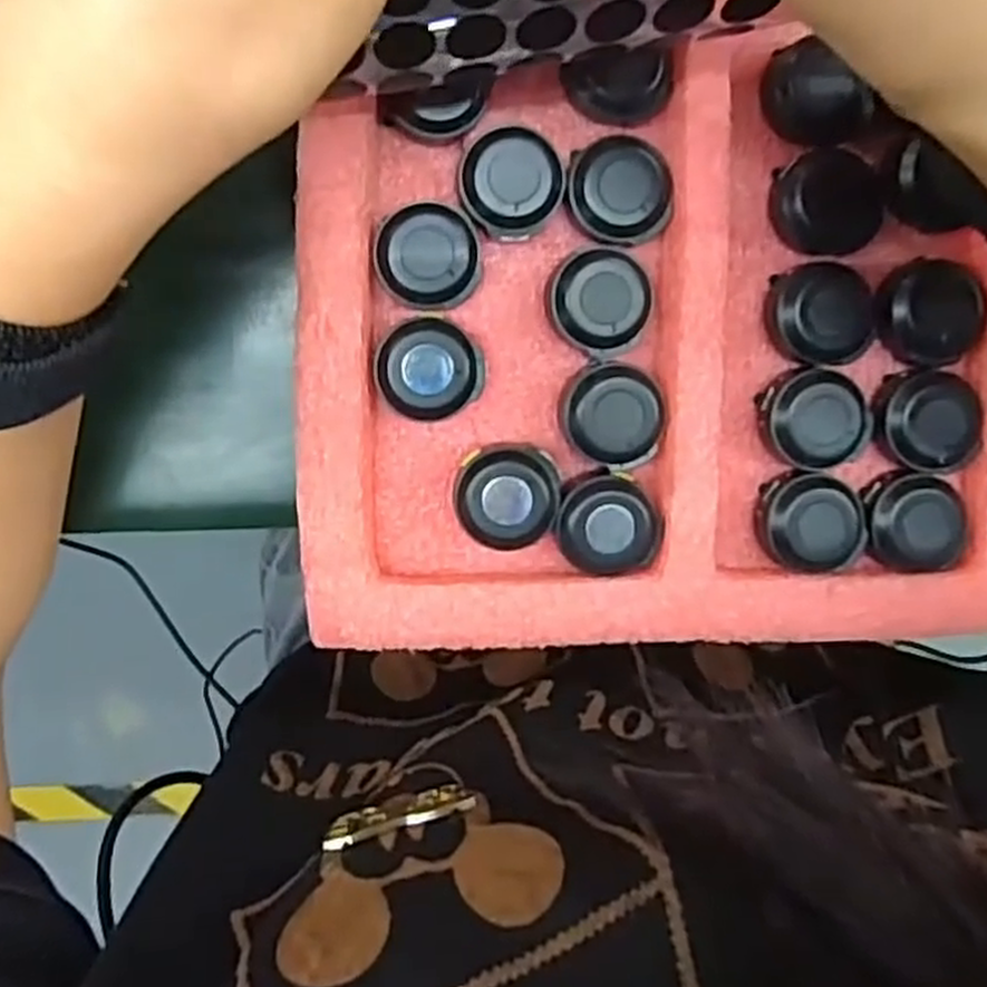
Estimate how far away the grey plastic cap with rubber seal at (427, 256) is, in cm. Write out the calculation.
Endpoints: (426, 203), (426, 308)
Real size ≈ 2.9 cm
Size in pixels = 308 - 203 = 105 px
Focal length ≈ 880 px
Depth = focal length * real size / size in pixels = 880 * 2.9 / 105 = 24.3 cm
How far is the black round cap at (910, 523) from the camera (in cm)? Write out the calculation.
Endpoints: (866, 523), (967, 523)
Real size ≈ 3.0 cm
Size in pixels = 967 - 866 = 101 px
Depth = focal length * real size / size in pixels = 880 * 3.0 / 101 = 26.1 cm
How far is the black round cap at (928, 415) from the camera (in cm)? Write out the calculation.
Endpoints: (874, 421), (983, 421)
Real size ≈ 3.2 cm
Size in pixels = 983 - 874 = 109 px
Depth = focal length * real size / size in pixels = 880 * 3.2 / 109 = 25.8 cm
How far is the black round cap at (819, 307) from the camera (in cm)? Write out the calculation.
Endpoints: (763, 313), (874, 313)
Real size ≈ 3.2 cm
Size in pixels = 874 - 763 = 111 px
Depth = focal length * real size / size in pixels = 880 * 3.2 / 111 = 25.4 cm
